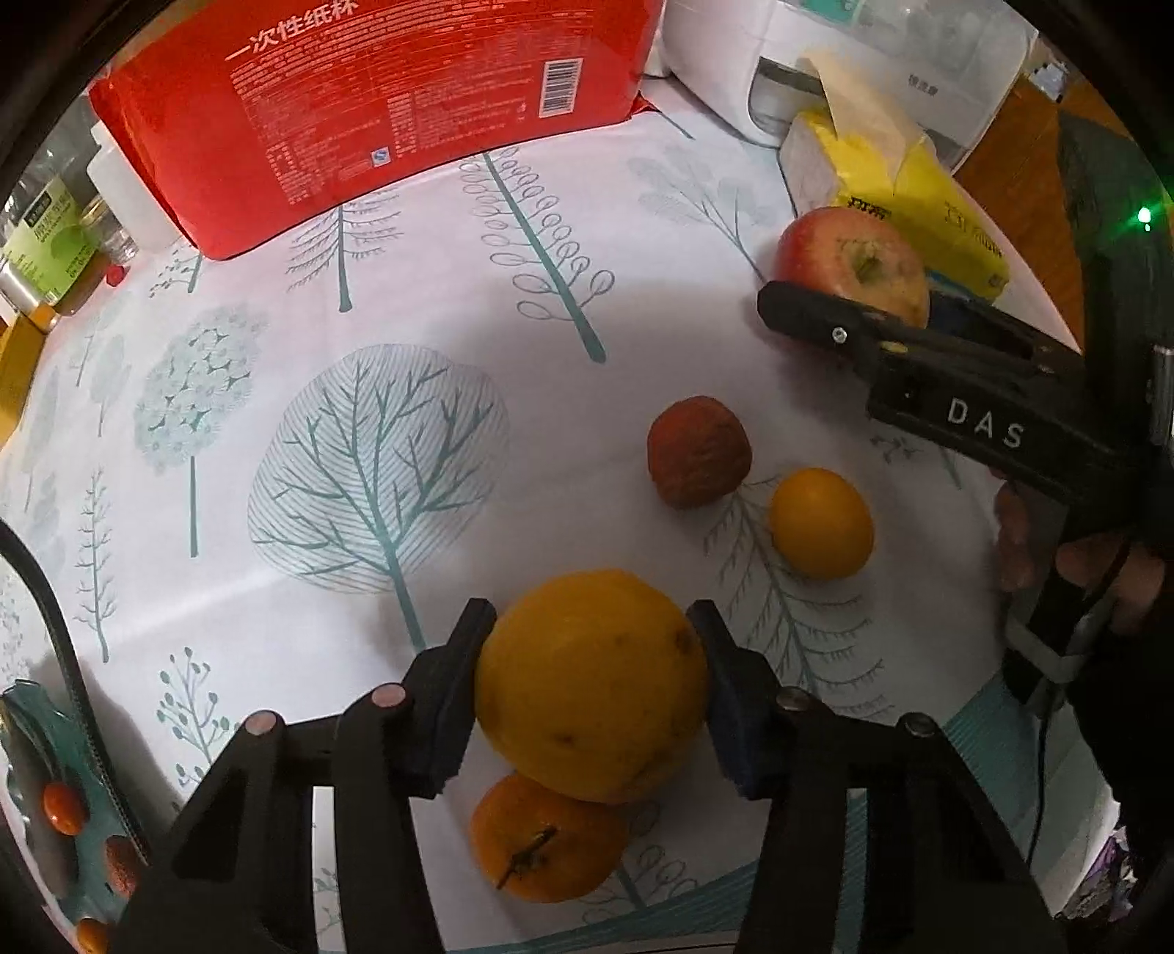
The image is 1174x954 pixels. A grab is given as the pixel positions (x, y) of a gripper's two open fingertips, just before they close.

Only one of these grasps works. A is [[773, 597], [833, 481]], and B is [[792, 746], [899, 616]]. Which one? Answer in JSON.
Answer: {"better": "A", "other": "misses"}

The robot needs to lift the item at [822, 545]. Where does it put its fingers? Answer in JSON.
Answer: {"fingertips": [[751, 628], [845, 458]]}

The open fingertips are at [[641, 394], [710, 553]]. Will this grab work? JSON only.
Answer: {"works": true}

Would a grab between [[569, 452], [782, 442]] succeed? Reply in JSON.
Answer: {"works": true}

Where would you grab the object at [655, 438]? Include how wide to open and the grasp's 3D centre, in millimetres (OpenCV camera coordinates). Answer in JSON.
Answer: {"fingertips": [[686, 581], [705, 377]], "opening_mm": 69, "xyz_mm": [35, -8, 136]}

